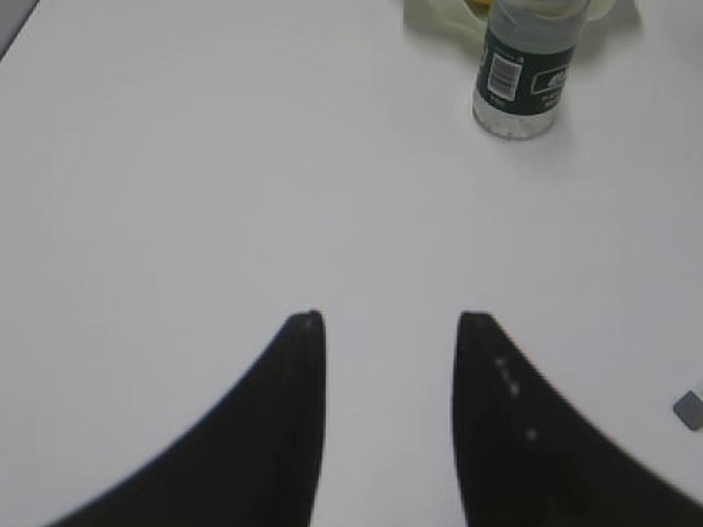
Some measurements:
The straight-line distance between the gripper tips and the bottle is 33.4 cm.
